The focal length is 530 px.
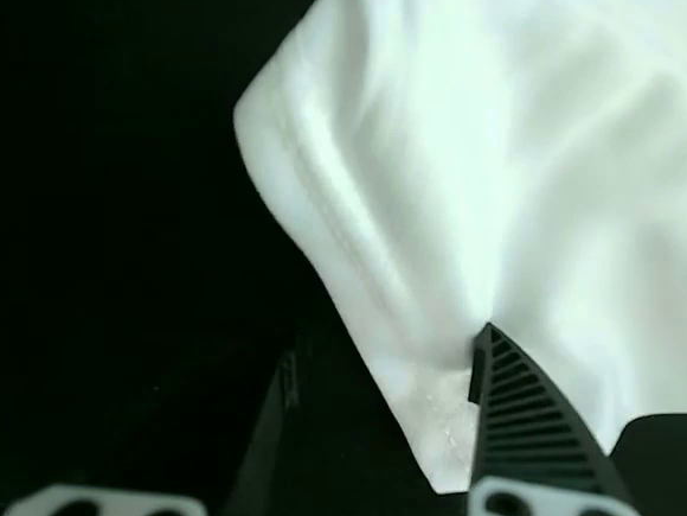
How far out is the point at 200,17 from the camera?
0.345 ft

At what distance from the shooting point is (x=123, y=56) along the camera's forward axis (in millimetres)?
108

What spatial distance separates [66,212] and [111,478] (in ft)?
0.22

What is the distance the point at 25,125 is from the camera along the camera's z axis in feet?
0.38

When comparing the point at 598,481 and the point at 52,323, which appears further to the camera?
the point at 52,323

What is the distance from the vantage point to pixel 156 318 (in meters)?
0.14

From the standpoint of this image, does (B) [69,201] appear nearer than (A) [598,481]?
No

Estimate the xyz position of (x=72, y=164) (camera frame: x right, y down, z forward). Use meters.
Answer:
(-0.059, -0.021, 0.118)

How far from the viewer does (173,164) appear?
0.386 feet

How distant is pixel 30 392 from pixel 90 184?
0.222 feet

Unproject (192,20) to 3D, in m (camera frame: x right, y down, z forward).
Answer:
(-0.030, -0.046, 0.105)

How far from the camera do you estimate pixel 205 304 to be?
0.13 metres

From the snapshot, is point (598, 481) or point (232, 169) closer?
point (598, 481)

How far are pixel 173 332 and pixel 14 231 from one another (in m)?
0.04

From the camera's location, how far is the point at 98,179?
119 millimetres

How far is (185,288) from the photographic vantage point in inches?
5.16

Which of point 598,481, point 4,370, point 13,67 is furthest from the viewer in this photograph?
point 4,370

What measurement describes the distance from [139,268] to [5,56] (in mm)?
52

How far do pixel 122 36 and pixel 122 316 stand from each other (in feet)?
0.22

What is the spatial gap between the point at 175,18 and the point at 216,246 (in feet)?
0.16

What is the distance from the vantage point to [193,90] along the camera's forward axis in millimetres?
111

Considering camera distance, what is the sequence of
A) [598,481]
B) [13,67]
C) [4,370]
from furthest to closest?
[4,370]
[13,67]
[598,481]

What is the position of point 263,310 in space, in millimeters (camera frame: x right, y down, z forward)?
(-20, 13, 133)
